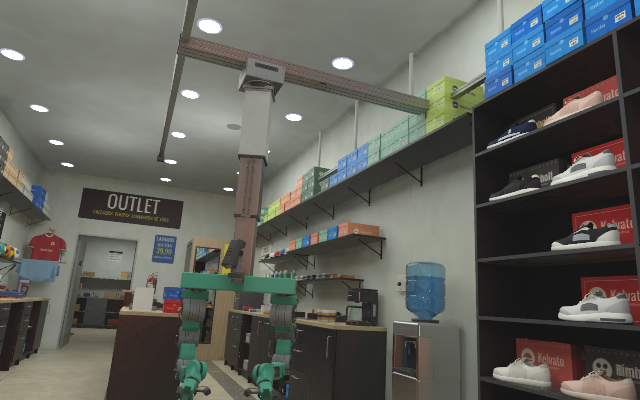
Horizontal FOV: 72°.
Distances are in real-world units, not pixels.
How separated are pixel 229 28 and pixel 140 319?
2.642m

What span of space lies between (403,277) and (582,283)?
167.2 centimetres

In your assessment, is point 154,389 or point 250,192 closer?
point 250,192

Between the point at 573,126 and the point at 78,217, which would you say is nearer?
the point at 573,126

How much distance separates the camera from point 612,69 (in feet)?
6.948

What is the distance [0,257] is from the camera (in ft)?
18.922

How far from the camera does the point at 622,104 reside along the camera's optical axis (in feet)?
5.807

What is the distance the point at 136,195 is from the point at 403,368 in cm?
752.5

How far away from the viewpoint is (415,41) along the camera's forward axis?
3.771 meters

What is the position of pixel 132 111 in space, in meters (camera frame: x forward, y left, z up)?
(5.571, 2.358, 1.113)

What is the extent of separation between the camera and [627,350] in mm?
1799

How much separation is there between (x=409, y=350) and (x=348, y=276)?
4.609 feet

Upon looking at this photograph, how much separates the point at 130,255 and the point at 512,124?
46.263 feet

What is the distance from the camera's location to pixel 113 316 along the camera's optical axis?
1388.3 centimetres

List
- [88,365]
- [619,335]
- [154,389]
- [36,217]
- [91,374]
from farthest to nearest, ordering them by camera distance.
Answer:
1. [36,217]
2. [88,365]
3. [91,374]
4. [154,389]
5. [619,335]

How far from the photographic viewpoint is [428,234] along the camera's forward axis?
341.3cm

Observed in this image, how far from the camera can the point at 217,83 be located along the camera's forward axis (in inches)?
185.65

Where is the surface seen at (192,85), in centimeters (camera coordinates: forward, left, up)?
(479.4, 138.0, 123.9)

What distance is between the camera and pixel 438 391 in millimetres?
2756

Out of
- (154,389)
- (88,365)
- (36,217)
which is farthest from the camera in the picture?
(36,217)

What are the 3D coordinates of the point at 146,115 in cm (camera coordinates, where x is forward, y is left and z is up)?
(566.8, 222.0, 108.1)

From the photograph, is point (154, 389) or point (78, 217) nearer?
point (154, 389)

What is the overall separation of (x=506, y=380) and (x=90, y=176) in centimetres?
865.9
